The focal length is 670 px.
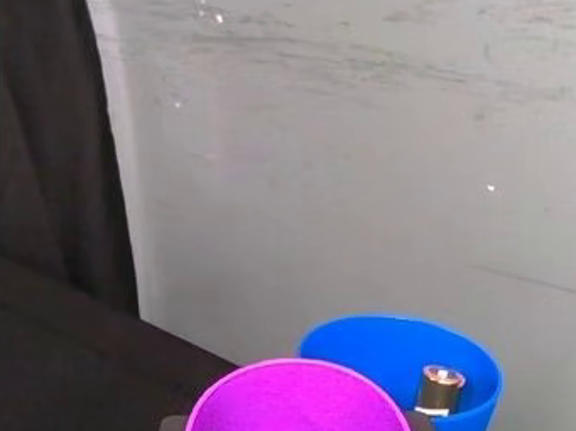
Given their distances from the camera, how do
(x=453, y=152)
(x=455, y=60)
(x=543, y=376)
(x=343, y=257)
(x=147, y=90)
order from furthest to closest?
(x=147, y=90) → (x=343, y=257) → (x=543, y=376) → (x=453, y=152) → (x=455, y=60)

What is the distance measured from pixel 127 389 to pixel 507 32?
42.4 cm

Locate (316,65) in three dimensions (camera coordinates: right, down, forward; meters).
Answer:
(0.029, -0.156, 0.698)

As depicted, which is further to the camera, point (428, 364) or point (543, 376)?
point (543, 376)

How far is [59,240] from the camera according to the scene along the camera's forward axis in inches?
35.48

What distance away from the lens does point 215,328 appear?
1001mm

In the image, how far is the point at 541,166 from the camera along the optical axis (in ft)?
1.986

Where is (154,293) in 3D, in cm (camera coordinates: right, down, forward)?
(-21.4, 12.5, 105.4)

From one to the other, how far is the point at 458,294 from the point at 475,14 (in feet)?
0.951

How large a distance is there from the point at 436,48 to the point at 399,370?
0.338 m

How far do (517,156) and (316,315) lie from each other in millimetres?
348

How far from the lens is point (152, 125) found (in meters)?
0.890

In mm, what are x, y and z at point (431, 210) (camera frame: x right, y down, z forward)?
(146, -5, 689)

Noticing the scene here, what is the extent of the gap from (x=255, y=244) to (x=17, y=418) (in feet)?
1.477

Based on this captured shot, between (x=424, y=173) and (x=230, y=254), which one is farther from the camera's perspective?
(x=230, y=254)

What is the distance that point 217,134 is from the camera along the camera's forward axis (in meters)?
0.826

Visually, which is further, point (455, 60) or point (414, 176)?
point (414, 176)

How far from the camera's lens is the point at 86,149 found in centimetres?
86.0

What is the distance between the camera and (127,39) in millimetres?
849

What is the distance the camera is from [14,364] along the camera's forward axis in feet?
1.674

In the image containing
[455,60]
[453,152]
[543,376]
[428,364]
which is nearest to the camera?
[428,364]

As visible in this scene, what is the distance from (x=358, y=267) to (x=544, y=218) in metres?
0.227

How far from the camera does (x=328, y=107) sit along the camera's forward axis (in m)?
0.712
